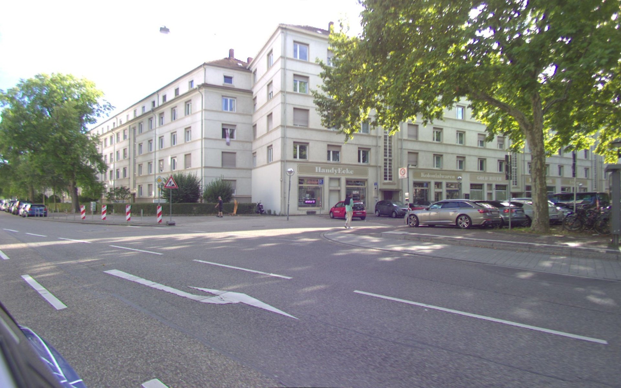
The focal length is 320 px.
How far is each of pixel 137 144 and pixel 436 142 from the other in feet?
136

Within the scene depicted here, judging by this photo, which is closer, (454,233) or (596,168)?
(454,233)

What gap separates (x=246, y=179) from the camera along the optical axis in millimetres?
36315

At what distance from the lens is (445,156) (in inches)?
1480

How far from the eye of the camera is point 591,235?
12.6 meters

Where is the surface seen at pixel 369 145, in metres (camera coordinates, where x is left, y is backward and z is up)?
(-6.48, -32.76, 4.74)

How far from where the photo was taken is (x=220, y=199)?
1008 inches

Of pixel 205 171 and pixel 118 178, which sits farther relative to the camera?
pixel 118 178

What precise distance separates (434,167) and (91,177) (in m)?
41.6

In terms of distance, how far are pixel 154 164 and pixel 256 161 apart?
17205 mm

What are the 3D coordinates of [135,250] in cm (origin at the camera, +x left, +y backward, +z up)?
(516, -977, -170)

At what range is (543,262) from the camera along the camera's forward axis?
26.3 ft

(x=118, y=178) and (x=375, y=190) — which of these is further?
(x=118, y=178)

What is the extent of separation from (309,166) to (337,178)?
127 inches

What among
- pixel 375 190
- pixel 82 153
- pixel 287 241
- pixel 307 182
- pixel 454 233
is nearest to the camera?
pixel 287 241

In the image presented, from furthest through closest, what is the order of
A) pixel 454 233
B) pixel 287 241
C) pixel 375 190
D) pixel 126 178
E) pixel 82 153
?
pixel 126 178 > pixel 82 153 > pixel 375 190 > pixel 454 233 > pixel 287 241

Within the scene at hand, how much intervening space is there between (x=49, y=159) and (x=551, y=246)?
45.9 m

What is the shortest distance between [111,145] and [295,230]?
2173 inches

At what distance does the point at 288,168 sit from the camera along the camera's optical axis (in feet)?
94.5

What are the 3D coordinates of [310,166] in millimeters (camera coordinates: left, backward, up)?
(-479, -29815, 2414)

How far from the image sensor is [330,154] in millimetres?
31041

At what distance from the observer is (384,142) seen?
34.1 m

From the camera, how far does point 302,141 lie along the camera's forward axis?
29.5 m
